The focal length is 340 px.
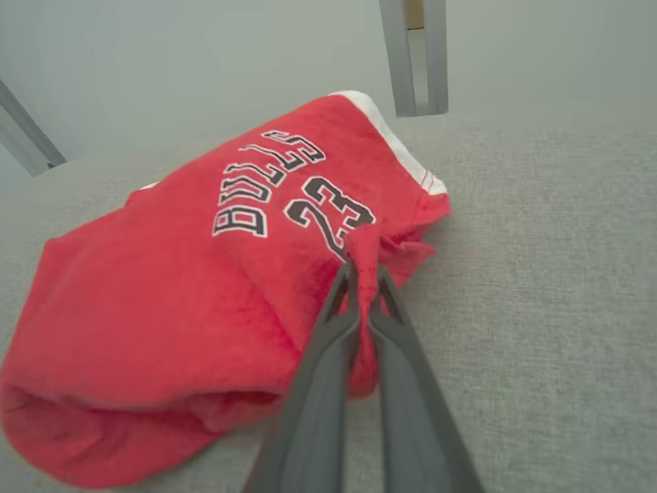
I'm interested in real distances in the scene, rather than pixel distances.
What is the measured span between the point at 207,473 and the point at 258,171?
0.12 meters

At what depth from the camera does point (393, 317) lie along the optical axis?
0.08m

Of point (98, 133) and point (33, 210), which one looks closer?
point (33, 210)

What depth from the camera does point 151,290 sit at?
11.4 cm

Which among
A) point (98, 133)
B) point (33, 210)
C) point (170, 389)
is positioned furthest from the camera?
point (98, 133)

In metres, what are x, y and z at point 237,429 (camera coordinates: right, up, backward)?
(-0.038, -0.076, -0.142)

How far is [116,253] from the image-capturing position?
0.12 meters

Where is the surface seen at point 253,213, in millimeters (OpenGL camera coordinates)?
(-25, 11, -117)

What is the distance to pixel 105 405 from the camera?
10.5cm

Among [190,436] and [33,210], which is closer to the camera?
[190,436]

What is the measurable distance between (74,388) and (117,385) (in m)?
0.01

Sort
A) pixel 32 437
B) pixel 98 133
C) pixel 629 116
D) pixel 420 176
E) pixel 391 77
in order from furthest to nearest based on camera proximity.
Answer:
pixel 98 133 > pixel 391 77 > pixel 629 116 > pixel 420 176 > pixel 32 437

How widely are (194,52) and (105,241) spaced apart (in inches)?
26.28

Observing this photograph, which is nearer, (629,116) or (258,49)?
(629,116)

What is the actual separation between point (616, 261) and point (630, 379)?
0.189 ft

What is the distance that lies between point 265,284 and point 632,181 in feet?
0.70

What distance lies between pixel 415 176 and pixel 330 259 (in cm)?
8.7

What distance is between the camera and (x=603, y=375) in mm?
115

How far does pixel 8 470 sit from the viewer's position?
0.16 meters

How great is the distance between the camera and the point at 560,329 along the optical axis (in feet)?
0.43

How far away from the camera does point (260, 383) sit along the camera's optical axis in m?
0.10

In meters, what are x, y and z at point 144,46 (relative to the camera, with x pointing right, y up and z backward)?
(-0.365, 0.398, -0.679)

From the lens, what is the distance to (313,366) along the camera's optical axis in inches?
2.73
